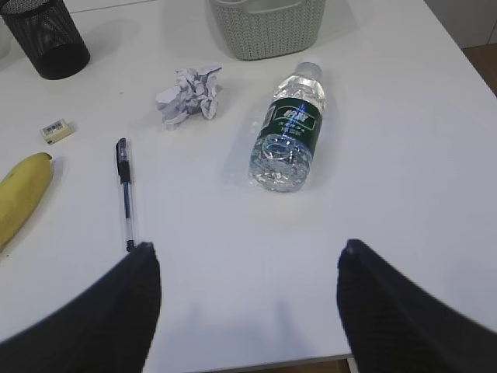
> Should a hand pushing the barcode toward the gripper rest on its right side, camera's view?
no
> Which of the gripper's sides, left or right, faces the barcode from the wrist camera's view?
left
